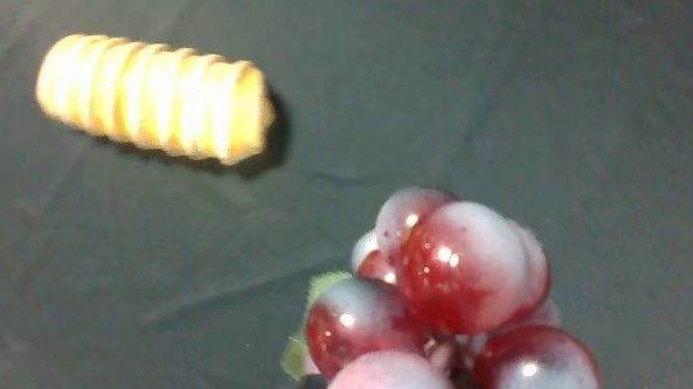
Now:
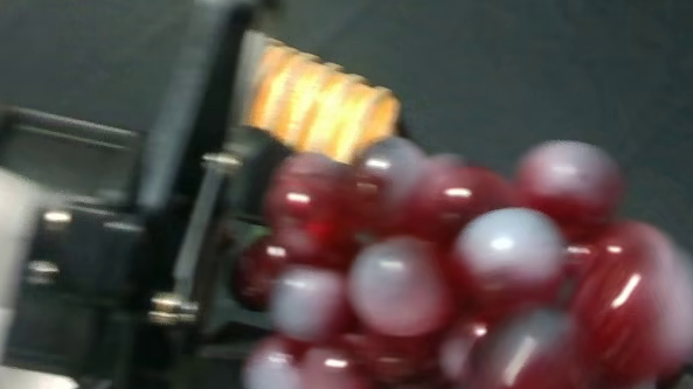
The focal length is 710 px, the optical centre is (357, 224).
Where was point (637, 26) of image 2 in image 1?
out of view
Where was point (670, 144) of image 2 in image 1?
[554, 50]
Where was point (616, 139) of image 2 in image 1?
[501, 58]
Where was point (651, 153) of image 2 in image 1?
[538, 64]
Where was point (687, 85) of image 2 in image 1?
out of view
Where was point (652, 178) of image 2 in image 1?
[544, 88]
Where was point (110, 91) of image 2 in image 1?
out of view
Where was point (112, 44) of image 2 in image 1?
out of view
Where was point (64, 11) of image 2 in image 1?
out of view
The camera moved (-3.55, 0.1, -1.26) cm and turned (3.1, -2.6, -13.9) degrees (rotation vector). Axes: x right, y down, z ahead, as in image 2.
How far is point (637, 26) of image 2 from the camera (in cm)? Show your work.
Same point in image 1: out of view, so can't triangulate
Depth by eye ≈ 46.8 cm
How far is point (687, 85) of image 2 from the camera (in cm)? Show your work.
Same point in image 1: out of view, so can't triangulate
Depth by eye ≈ 45.4 cm
